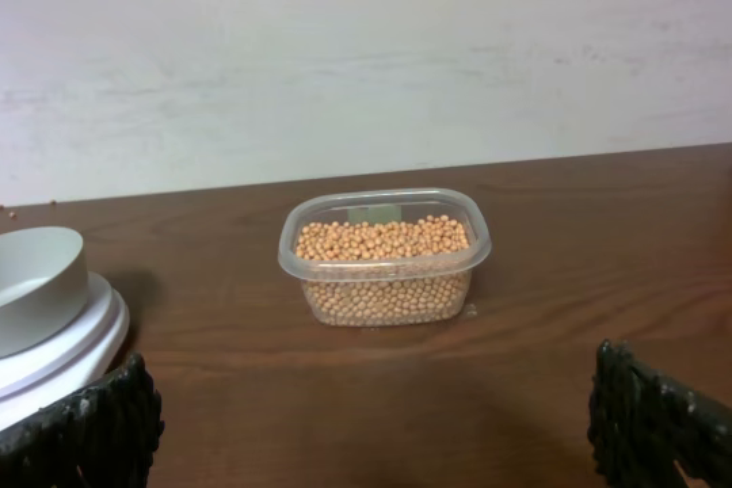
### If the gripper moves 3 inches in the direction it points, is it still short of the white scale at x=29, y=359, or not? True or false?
True.

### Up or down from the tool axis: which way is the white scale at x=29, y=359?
Shift down.

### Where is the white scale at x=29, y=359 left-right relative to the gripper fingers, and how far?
Looks like 22.9 centimeters to the left.

